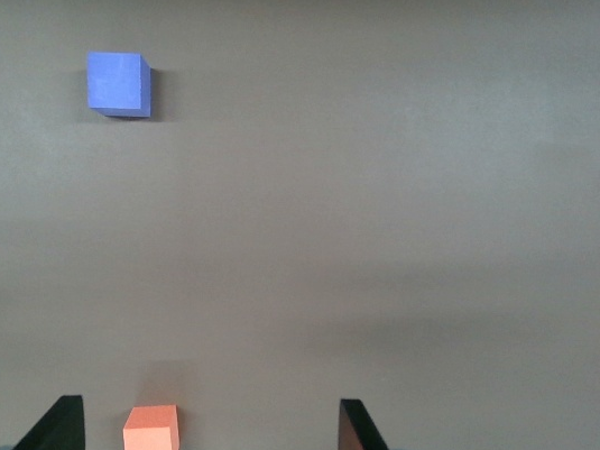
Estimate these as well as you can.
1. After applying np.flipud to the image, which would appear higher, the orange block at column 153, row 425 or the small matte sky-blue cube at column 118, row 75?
the orange block
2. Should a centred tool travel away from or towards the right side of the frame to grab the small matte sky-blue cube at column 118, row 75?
away from
